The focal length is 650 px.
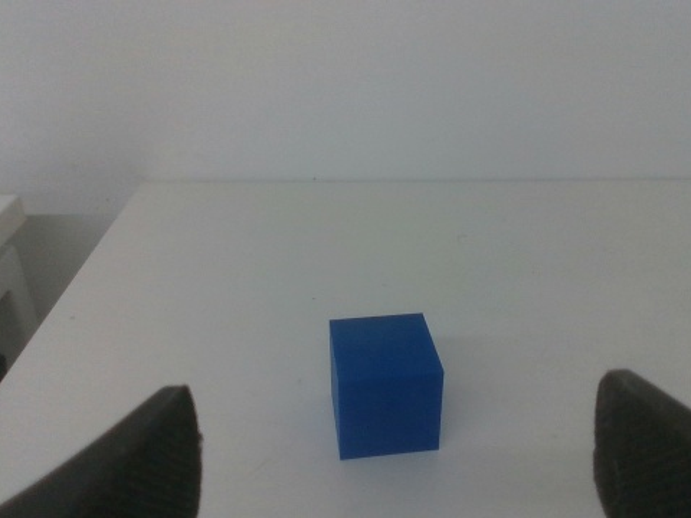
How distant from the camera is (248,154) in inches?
24.87

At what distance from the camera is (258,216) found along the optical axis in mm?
590

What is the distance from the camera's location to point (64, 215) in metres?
0.668

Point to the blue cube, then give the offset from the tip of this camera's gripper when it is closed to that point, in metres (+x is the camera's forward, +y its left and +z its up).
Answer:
(385,384), offset (0.188, -0.008, -0.028)

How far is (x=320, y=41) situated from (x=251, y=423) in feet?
1.174

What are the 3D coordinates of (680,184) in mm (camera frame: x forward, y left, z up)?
(624, -327, 73)

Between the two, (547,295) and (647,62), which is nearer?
(547,295)

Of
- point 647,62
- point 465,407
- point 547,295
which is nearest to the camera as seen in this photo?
point 465,407

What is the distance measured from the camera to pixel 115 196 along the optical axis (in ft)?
2.155

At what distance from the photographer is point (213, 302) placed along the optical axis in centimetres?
46.5

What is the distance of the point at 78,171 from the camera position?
2.116 ft

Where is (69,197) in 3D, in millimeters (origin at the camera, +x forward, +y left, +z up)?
(659, 270, 60)

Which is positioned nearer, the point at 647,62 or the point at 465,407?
the point at 465,407

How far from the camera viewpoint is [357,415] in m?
0.316

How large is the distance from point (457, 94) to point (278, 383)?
339mm

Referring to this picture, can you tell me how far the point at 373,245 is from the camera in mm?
534

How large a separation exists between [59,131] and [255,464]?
1.406 ft

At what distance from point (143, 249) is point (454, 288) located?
0.253 metres
